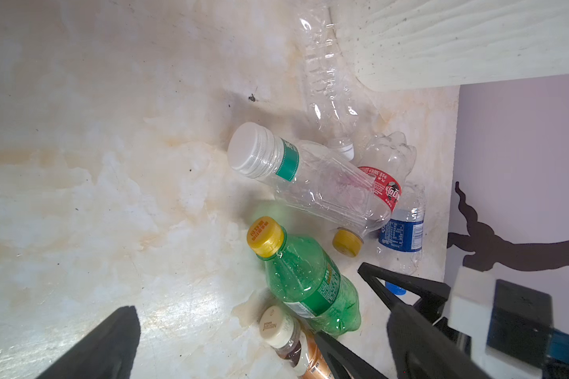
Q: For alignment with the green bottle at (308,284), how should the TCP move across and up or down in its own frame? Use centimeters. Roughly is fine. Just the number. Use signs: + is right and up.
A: (+4, -10)
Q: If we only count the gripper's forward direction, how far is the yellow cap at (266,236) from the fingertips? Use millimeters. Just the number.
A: 111
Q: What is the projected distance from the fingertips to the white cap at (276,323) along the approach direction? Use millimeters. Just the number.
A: 104
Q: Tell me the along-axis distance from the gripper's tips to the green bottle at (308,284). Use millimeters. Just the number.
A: 102
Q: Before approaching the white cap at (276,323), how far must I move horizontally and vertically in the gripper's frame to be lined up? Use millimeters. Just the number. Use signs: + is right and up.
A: (+17, -148)
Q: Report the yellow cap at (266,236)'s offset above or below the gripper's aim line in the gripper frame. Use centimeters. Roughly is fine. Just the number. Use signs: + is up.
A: -5
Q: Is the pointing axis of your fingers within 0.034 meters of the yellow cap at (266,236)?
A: No
